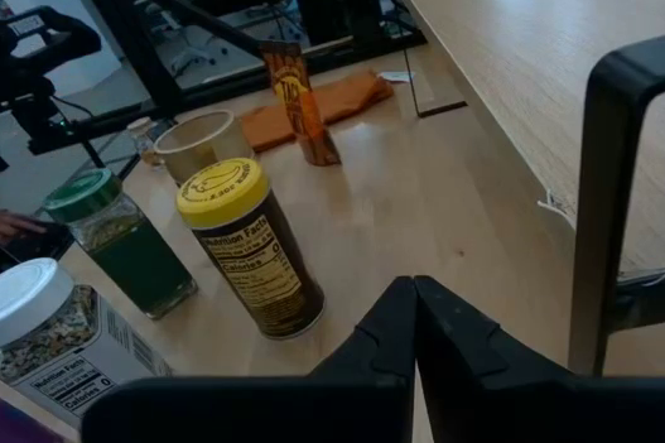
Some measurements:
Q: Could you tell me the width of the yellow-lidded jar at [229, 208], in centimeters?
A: 4.6 cm.
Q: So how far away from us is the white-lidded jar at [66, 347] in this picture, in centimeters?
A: 19.0 cm.
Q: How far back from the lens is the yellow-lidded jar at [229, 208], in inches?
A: 8.1 in.
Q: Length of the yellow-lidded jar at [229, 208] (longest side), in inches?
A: 4.6 in.
